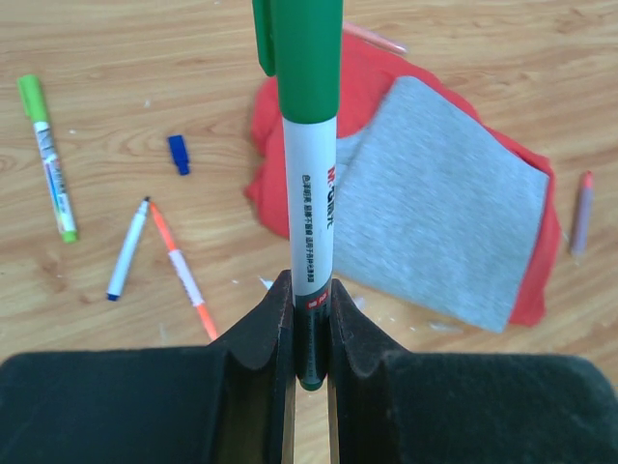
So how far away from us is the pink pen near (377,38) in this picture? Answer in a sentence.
From the viewpoint of this photo, the pink pen near (377,38) is 389 millimeters away.
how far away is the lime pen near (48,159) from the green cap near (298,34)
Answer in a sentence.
The 3D distance between the green cap near (298,34) and the lime pen near (48,159) comes to 307 millimeters.
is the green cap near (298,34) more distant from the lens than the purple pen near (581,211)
No.
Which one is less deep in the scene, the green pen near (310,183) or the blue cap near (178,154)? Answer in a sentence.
Of the green pen near (310,183) and the blue cap near (178,154), the camera is closer to the green pen.
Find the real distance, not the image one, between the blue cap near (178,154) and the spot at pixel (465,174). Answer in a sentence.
The blue cap near (178,154) and the spot at pixel (465,174) sit about 258 millimeters from each other.
